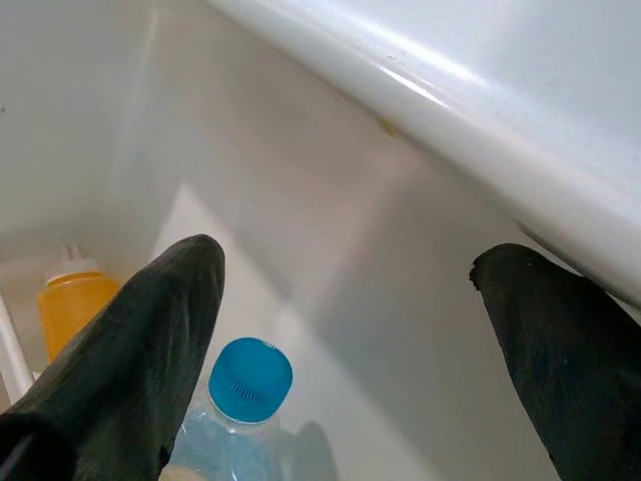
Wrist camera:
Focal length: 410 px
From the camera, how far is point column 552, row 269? Roughly 3.1in.
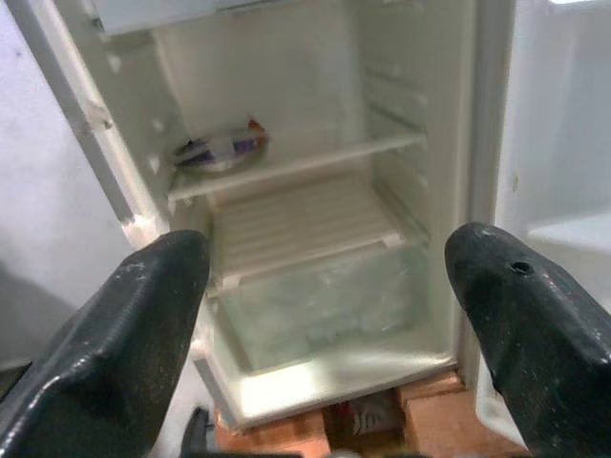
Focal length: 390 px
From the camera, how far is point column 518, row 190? Roughly 14.6in.
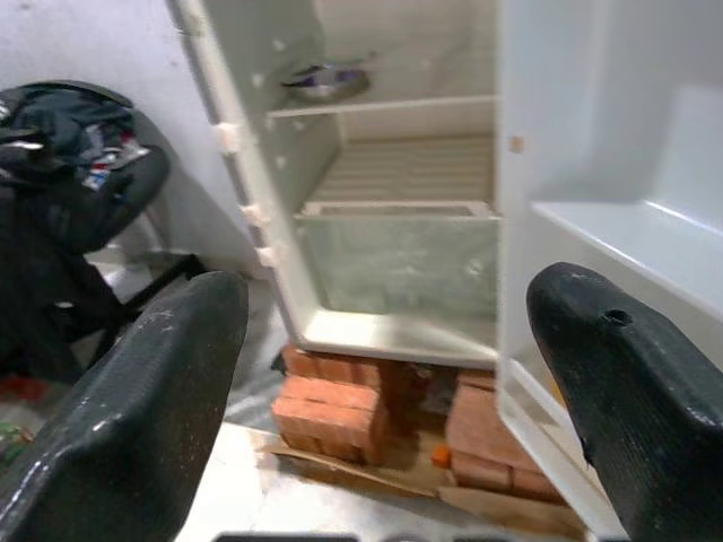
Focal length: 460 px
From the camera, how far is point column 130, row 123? Roughly 45.4in.
